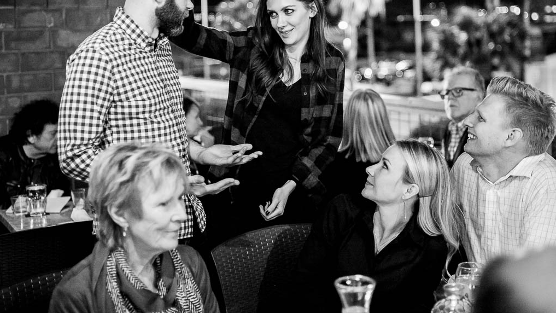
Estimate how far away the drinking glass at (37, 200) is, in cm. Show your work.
Opposite edges: (36, 183), (37, 216)
Real size ≈ 17.3 cm
Size in pixels = √((37 - 36)² + (216 - 183)²) = 33 px
Focal length ≈ 700 px
Distance = focal length · real size / size in pixels = 700 · 17.3 / 33 = 367.0 cm
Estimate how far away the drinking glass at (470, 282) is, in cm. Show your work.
Opposite edges: (480, 264), (469, 301)
Real size ≈ 10.8 cm
Size in pixels = √((480 - 469)² + (301 - 264)²) = 39 px
Distance = focal length · real size / size in pixels = 700 · 10.8 / 39 = 193.8 cm
